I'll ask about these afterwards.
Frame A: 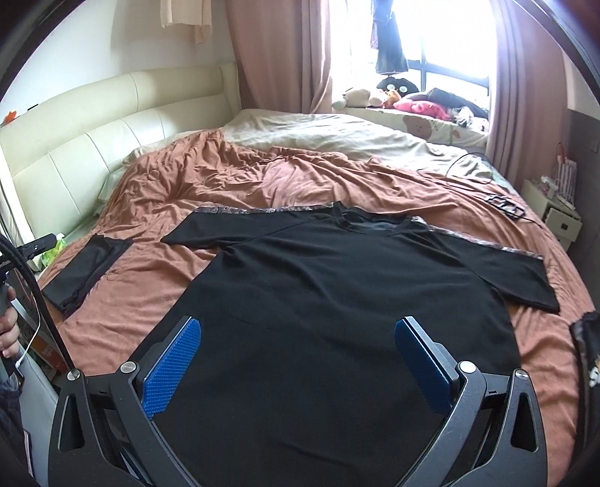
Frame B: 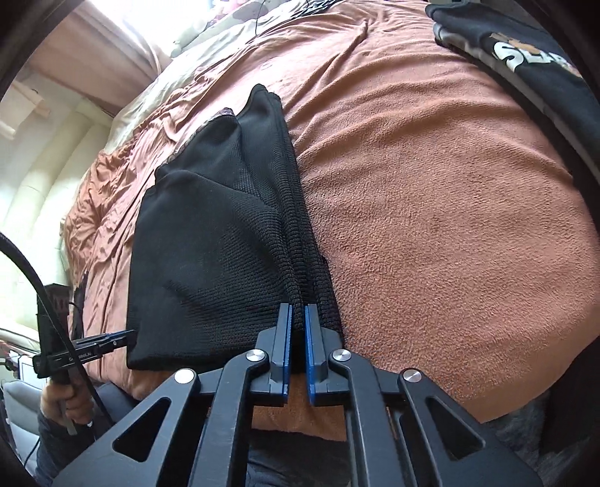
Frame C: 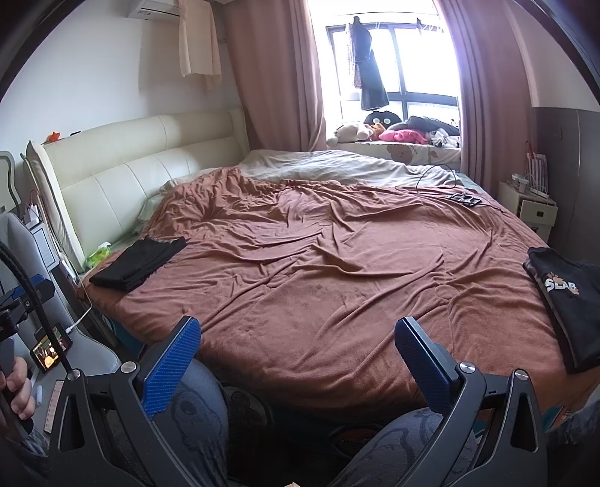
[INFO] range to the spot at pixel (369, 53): 136.6 centimeters
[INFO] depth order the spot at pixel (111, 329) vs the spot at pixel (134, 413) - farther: the spot at pixel (111, 329)
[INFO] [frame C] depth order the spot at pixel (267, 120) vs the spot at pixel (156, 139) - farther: the spot at pixel (267, 120)
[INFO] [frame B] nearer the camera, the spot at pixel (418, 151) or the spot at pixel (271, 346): the spot at pixel (271, 346)
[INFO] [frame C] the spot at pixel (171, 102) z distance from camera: 125.8 centimeters
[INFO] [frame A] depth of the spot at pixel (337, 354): 28.5 centimeters
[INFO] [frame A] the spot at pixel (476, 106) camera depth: 103.7 centimeters
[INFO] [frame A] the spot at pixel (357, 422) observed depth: 20.8 centimeters
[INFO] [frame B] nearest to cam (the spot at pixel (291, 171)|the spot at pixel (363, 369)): the spot at pixel (363, 369)
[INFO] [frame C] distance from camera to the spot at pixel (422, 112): 162.5 centimeters
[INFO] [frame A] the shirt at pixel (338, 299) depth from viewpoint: 36.2 centimeters
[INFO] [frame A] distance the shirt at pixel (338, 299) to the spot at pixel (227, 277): 19.9 centimeters
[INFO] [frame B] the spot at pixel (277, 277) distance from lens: 14.6 centimeters
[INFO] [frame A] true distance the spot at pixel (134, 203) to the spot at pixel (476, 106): 200.0 centimeters
